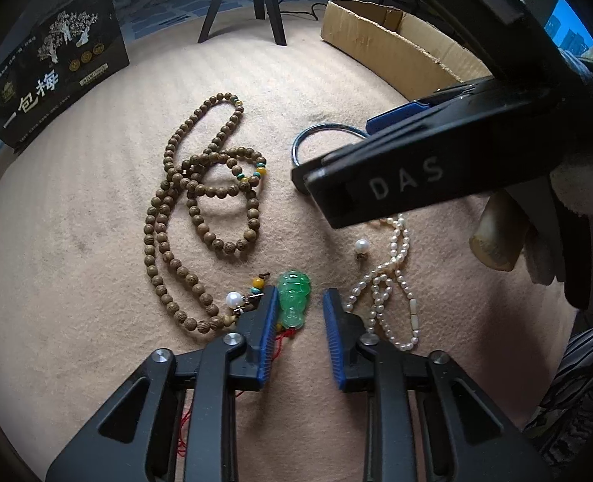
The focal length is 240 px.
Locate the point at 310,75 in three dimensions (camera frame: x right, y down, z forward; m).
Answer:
(0.013, -0.164, 0.193)

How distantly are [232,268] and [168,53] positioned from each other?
1.033 feet

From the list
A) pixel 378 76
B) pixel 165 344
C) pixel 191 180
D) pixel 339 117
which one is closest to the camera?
pixel 165 344

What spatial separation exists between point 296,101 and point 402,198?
156mm

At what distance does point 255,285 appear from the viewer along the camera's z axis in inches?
4.68

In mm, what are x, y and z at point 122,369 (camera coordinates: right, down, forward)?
(-102, 77, 96)

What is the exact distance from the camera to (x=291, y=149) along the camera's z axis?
0.510 ft

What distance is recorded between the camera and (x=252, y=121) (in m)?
0.163

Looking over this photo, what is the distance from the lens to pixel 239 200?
0.138 meters

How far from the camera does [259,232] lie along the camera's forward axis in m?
0.133

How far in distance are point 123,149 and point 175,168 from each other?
0.074 m

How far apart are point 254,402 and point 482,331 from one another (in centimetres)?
15.7

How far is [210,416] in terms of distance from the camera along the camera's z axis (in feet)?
0.150

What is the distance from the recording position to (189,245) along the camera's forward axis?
12.6 cm

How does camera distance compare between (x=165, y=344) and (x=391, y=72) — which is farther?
(x=391, y=72)

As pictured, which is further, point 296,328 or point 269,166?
point 269,166

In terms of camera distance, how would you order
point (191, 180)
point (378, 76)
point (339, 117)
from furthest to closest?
point (378, 76), point (339, 117), point (191, 180)

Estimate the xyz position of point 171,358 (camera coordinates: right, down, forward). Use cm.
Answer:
(-4.3, 4.1, 6.6)

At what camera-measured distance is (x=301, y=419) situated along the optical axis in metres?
0.099

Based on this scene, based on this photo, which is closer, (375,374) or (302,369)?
(375,374)

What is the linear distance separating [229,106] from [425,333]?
0.220 meters

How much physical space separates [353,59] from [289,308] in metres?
0.280

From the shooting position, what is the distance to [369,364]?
0.071 metres
